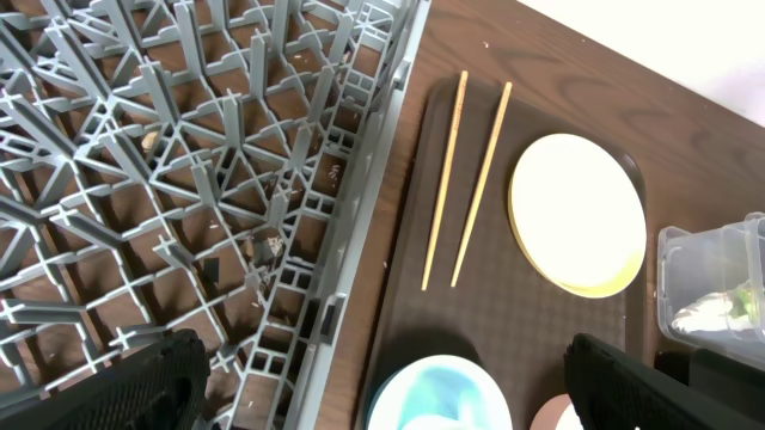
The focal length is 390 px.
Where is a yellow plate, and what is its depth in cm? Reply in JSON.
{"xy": [577, 219], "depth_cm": 44.0}
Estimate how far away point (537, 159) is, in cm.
43.6
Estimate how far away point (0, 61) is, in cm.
28.5
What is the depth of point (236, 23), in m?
0.36
